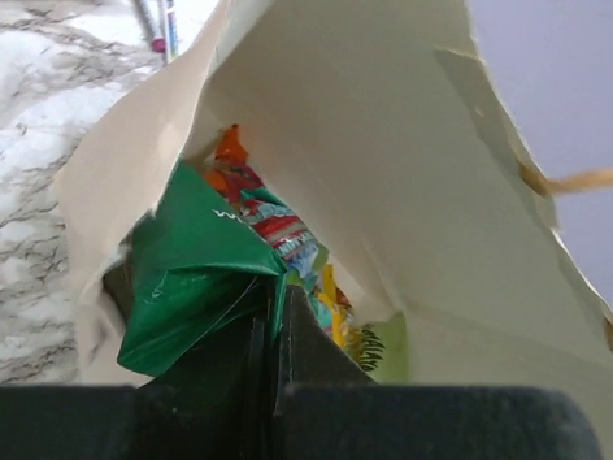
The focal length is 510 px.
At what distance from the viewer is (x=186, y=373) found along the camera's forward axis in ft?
0.272

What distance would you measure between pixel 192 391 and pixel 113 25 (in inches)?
16.00

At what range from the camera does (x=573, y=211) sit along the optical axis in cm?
58.0

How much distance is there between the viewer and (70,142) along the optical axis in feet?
1.213

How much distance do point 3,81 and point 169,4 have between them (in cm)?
15.6

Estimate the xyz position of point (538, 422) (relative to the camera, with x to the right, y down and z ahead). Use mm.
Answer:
(15, 12, 32)

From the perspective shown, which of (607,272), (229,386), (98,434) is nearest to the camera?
(98,434)

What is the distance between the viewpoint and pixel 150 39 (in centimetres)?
42.3

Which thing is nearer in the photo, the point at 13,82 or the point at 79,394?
the point at 79,394

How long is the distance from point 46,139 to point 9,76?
50 millimetres

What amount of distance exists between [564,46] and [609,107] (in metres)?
0.083

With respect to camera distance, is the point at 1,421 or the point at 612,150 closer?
the point at 1,421

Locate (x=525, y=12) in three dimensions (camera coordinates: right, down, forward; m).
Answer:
(0.247, -0.246, 0.575)

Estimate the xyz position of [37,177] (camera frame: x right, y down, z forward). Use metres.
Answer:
(-0.188, -0.037, 0.351)

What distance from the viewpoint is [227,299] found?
4.82 inches

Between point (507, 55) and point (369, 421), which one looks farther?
point (507, 55)

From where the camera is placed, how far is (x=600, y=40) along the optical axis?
0.526 m

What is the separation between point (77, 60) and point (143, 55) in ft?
0.178

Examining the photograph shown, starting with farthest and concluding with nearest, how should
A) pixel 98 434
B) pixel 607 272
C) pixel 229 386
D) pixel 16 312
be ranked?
pixel 607 272
pixel 16 312
pixel 229 386
pixel 98 434

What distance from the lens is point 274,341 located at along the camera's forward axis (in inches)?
3.95

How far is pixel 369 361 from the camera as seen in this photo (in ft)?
1.177

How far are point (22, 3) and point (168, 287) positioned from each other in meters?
0.357

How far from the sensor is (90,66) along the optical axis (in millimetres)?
389
